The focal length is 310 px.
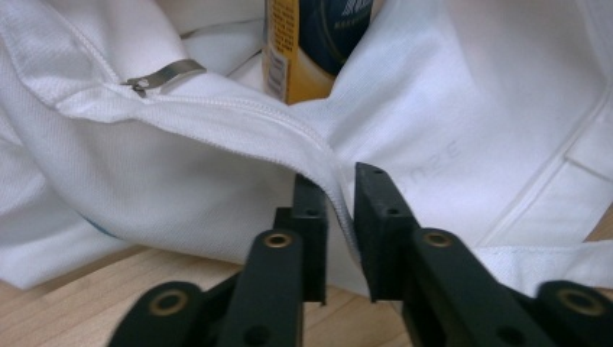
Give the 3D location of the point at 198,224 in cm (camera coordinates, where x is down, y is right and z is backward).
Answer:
(2.0, -4.3, -12.3)

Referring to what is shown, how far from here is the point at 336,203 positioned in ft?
0.301

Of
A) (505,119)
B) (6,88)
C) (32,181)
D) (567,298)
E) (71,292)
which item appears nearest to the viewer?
(567,298)

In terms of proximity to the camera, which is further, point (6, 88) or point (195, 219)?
point (195, 219)

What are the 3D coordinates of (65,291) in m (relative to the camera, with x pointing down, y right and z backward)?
(0.052, -0.106, -0.136)

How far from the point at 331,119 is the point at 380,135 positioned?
0.087 ft

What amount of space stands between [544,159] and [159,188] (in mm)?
198

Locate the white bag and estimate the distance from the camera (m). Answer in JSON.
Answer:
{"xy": [461, 109], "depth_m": 0.156}

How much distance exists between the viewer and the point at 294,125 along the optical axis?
0.096 metres

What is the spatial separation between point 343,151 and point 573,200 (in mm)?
133

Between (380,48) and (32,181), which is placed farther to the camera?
(380,48)

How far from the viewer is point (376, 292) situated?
8.0cm

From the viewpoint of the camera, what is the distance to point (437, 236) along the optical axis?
7.2 cm

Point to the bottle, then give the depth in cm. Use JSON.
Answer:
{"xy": [311, 36], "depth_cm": 14.0}

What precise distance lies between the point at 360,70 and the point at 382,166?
0.045 m

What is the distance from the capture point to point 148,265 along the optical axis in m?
0.133

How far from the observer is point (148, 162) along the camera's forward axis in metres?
0.099

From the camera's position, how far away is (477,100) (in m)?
0.159

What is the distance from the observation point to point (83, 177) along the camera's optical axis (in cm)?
9.4
